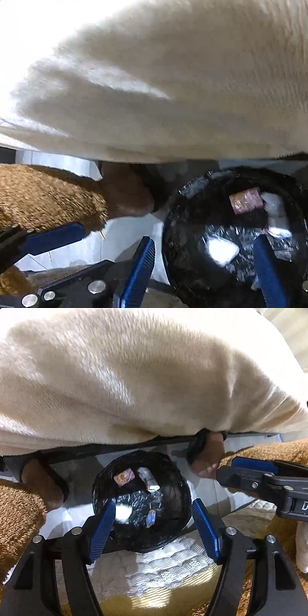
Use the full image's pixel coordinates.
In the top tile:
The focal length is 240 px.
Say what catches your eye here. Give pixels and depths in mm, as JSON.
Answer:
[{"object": "pink wrapper", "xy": [245, 201], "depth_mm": 426}]

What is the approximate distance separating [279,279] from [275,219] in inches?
14.47

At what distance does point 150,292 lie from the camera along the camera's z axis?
38.1 cm

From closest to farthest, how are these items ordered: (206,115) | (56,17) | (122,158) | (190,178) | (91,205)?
(56,17) < (206,115) < (122,158) < (91,205) < (190,178)

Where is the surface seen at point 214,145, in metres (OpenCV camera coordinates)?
(0.039, -0.006, 0.151)

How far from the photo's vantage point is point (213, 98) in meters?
0.093

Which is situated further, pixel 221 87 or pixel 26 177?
pixel 26 177

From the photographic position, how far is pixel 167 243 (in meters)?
0.370

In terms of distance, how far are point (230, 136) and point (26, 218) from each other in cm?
28.3

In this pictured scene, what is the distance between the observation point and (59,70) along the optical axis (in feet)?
0.309

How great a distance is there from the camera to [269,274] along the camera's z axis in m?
0.077

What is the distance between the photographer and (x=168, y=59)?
7.6 centimetres

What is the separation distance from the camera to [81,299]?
0.219 feet

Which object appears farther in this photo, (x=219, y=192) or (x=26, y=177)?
(x=219, y=192)

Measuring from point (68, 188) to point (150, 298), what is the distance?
0.764 feet

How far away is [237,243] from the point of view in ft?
1.375

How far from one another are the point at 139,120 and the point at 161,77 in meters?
0.045

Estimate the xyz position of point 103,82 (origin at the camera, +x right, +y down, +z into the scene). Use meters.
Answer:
(-0.023, -0.031, 0.098)
